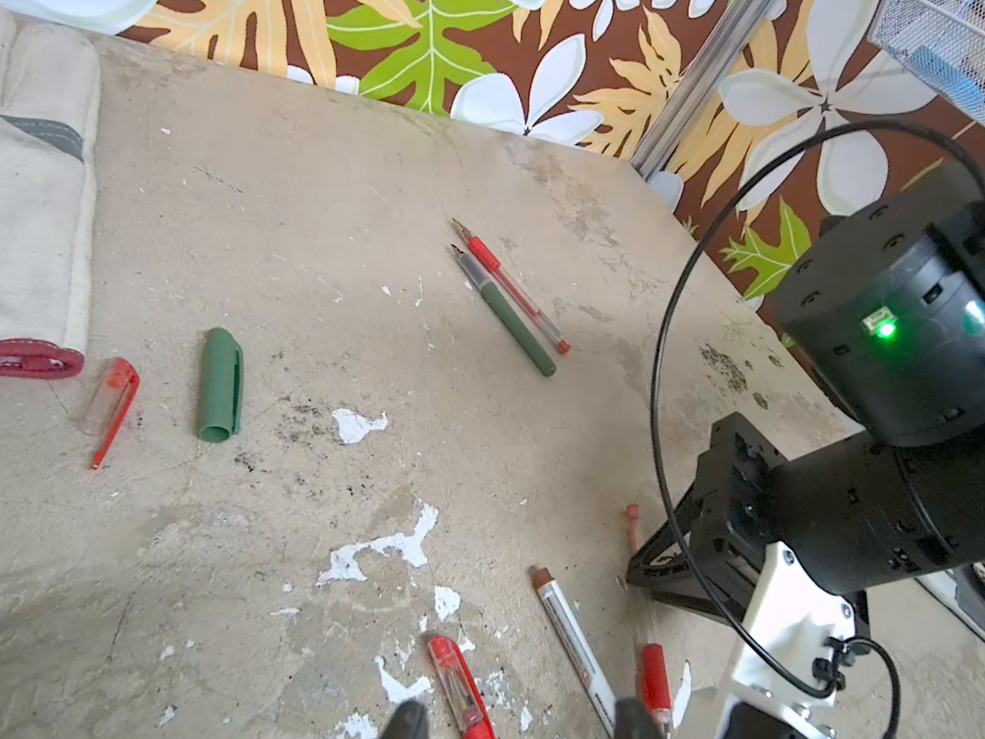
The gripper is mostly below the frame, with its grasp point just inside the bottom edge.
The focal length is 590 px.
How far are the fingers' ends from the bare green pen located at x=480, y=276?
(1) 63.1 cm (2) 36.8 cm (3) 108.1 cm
(2) 36.8 cm

